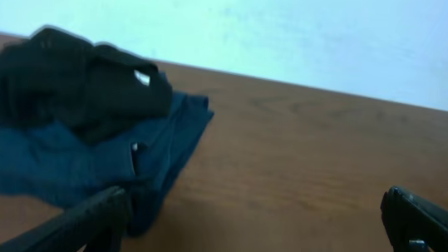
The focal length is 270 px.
Q1. Gripper shoves the small white tag at column 143, row 78 sideways, camera view: which way does it go, right or left?
A1. left

Q2. With sorted(objs, key=lambda o: o.x), would the small white tag at column 143, row 78 appear after or before a detection at the image's centre column?
A2. before

Q3. When adding a border on one side to centre the black garment at column 73, row 82, which side gets the border, left or right?
A3. left

